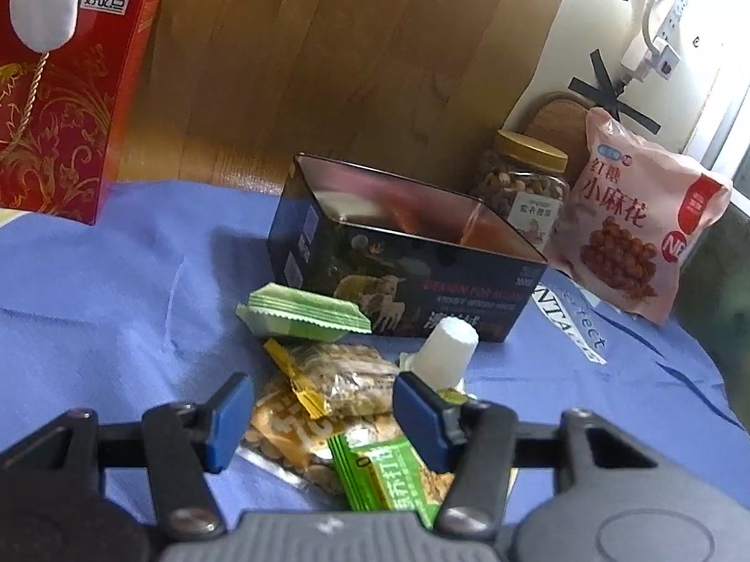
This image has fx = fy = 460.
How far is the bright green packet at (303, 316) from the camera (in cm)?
25.4
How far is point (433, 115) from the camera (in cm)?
49.3
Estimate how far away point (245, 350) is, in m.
0.275
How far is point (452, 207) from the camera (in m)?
0.448
